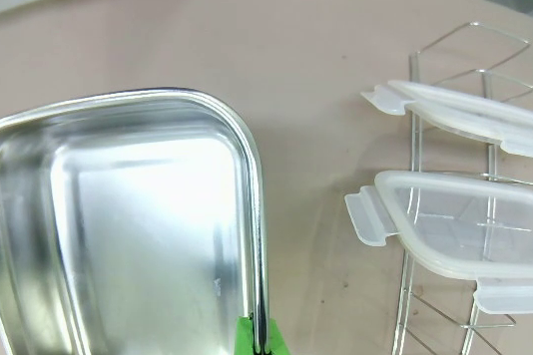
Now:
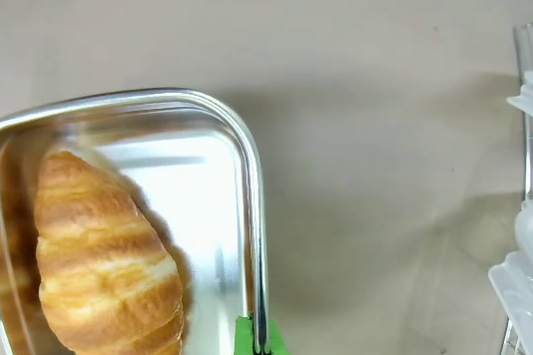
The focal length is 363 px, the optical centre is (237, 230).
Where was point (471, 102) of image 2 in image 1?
[364, 105]
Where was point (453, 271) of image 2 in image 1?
[349, 221]
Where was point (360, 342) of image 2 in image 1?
[279, 267]
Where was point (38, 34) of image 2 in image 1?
[87, 43]
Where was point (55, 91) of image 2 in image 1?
[94, 81]
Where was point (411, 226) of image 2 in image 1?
[315, 185]
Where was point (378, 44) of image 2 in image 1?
[300, 67]
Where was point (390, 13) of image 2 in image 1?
[311, 47]
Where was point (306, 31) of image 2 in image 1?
[255, 58]
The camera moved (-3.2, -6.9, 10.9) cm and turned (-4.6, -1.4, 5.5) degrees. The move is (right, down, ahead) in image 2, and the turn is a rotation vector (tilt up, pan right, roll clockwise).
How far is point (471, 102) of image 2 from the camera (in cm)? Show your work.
Match in image 1: (364, 105)
Lens distortion: too large to triangulate
Depth by eye ≈ 17.6 cm
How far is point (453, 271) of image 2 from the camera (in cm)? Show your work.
Match in image 1: (349, 221)
Lens distortion: too large to triangulate
Depth by eye ≈ 20.0 cm
